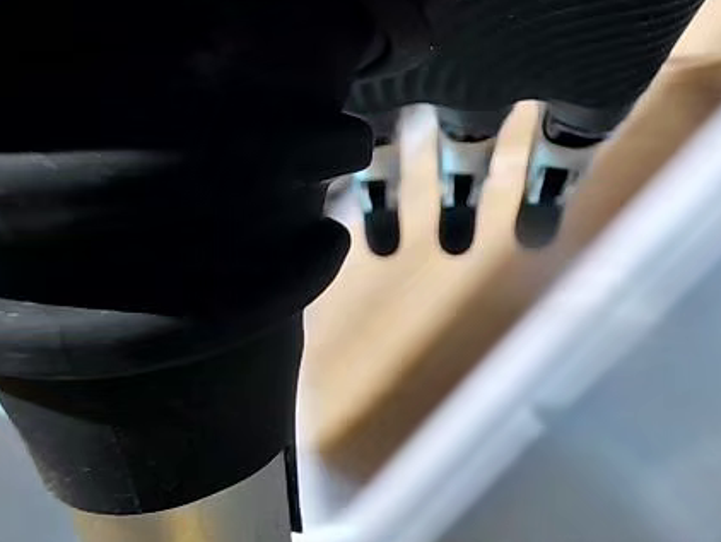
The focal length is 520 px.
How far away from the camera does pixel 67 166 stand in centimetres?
5.3

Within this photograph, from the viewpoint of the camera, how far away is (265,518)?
87mm

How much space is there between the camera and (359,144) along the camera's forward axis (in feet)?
0.24

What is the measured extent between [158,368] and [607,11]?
82 millimetres

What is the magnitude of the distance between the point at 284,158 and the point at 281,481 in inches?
2.18

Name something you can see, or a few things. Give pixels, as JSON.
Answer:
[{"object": "white-rimmed bin", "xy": [675, 308]}]

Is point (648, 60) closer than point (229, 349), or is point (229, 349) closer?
point (229, 349)

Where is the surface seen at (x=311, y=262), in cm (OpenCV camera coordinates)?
(-0.7, -0.1, 7.2)

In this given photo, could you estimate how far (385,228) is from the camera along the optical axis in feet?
0.62

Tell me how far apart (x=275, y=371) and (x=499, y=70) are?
66mm

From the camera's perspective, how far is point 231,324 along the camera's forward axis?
64 mm

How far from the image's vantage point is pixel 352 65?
0.07m

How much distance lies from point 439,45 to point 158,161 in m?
0.05

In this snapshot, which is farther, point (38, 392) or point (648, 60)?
point (648, 60)

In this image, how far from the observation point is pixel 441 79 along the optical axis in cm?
9.6

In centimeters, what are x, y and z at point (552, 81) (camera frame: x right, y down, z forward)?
(3.6, -3.5, 9.7)

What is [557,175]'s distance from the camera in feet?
0.53

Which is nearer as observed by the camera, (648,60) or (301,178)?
(301,178)
